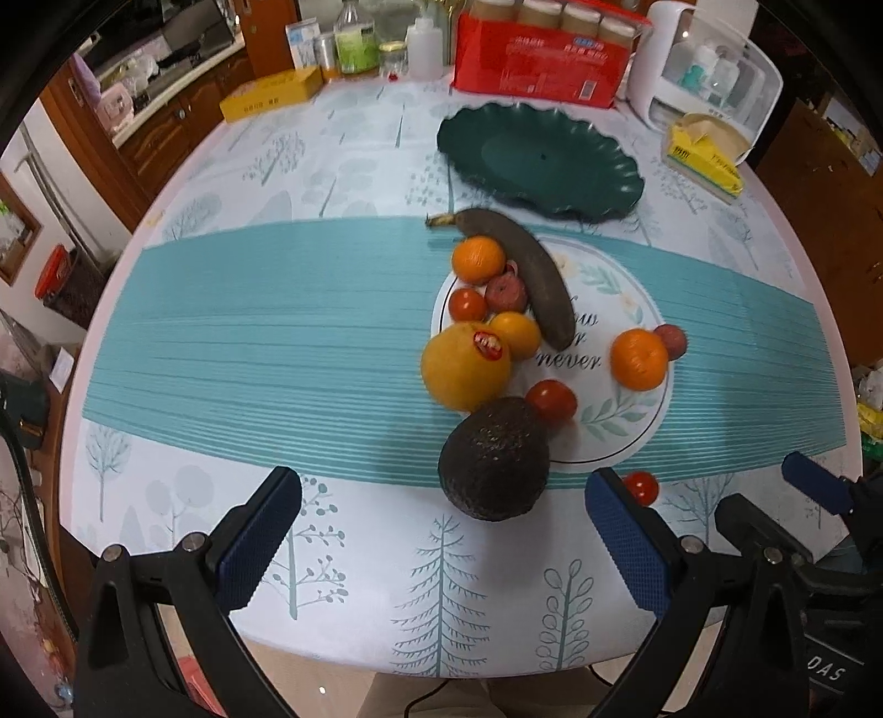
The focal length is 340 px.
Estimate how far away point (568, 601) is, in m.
0.18
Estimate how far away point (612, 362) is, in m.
0.22
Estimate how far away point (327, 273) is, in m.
0.27
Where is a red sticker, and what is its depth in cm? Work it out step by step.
Location: (485, 342)
Endpoints: (476, 332), (501, 357)
Size in the image = √((501 − 476)² + (357 − 332)²) = 35 px
Real size ≈ 2.0 cm
Depth = focal length × real size ÷ size in the image = 340 × 2.0 ÷ 35 = 19.4 cm
